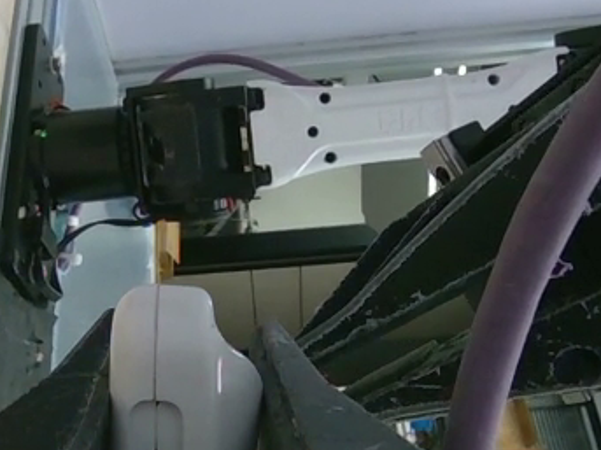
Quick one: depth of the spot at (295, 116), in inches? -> The depth is 18.3 inches.
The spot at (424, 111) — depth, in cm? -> Maybe 47.3 centimetres.
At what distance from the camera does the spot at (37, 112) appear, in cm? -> About 48.0 centimetres.
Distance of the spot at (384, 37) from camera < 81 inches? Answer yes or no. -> yes
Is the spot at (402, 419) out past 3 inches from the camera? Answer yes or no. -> yes
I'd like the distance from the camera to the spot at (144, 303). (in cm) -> Estimated at 10.2 centimetres.
